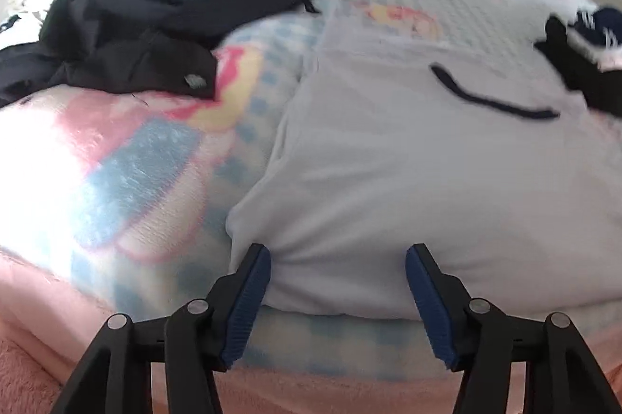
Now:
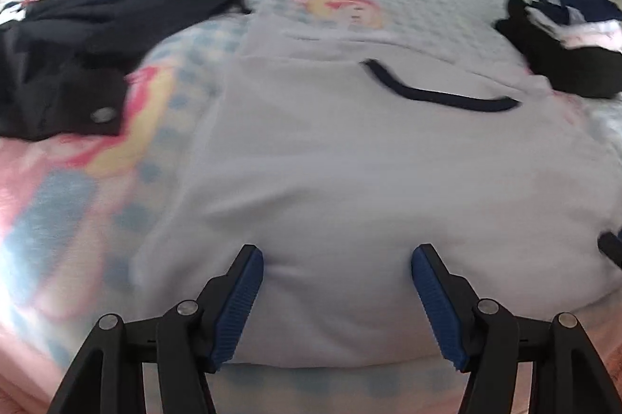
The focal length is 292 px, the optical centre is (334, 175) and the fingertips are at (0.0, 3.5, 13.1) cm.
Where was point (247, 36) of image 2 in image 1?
[325, 32]
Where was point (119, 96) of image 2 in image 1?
[209, 67]
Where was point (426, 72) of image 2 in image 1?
[481, 80]
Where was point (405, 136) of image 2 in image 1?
[468, 130]
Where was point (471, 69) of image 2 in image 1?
[518, 81]
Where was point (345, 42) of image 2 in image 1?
[412, 47]
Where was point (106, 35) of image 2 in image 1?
[184, 15]
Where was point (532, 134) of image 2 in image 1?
[570, 143]
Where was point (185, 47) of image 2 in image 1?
[266, 35]
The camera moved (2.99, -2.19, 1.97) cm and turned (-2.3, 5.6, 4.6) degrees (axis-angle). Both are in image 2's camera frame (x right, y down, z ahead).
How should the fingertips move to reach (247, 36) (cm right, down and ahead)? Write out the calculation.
In image 1: (325, 32)
Lens distortion: too large to triangulate
Depth by eye ≈ 21.8 cm
Right of the camera ≈ -7.3 cm
Down from the camera ≈ -11.7 cm
From the fingertips = (right, down, depth) - fingertips = (-7.3, -11.7, 21.8) - (0.0, 3.5, 13.1) = (-7.3, -15.2, 8.7) cm
Between the fingers? no
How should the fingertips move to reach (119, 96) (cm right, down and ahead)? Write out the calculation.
In image 1: (209, 67)
Lens distortion: too large to triangulate
Depth by eye ≈ 14.6 cm
Right of the camera ≈ -13.9 cm
Down from the camera ≈ -5.1 cm
From the fingertips = (right, down, depth) - fingertips = (-13.9, -5.1, 14.6) - (0.0, 3.5, 13.1) = (-13.9, -8.6, 1.5) cm
Between the fingers? no
